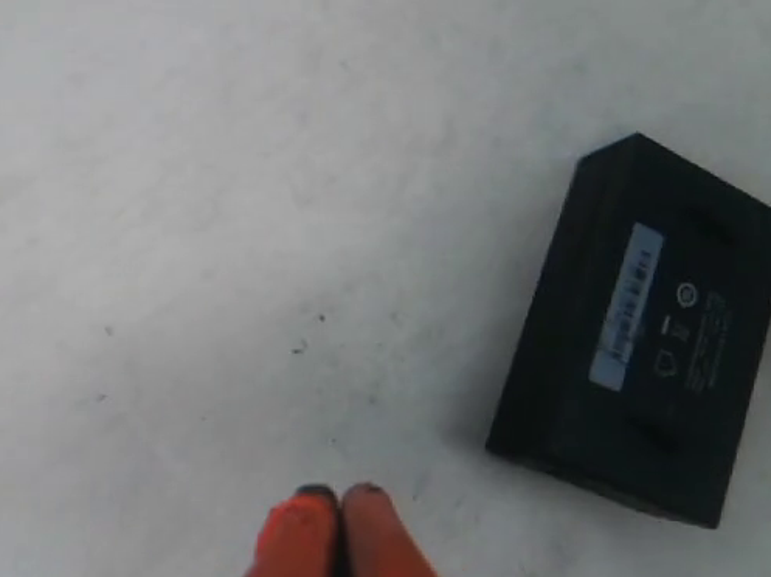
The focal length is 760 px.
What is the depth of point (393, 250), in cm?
17.9
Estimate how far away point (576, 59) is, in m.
0.200
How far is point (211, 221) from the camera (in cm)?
16.5
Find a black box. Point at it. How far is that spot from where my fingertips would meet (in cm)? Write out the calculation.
Where the fingertips would meet: pixel (346, 541), depth ≈ 12.0 cm
Black box: pixel (639, 352), depth ≈ 17.2 cm
Ahead = object depth - fingertip depth = 17.2 - 12.0 = 5.2 cm
Right of the fingertips ≈ 6.6 cm
Down from the fingertips ≈ -2.8 cm
Straight-line distance = sqrt(ahead^2 + right^2 + down^2) = sqrt(5.2^2 + 6.6^2 + (-2.8)^2) = 8.9 cm
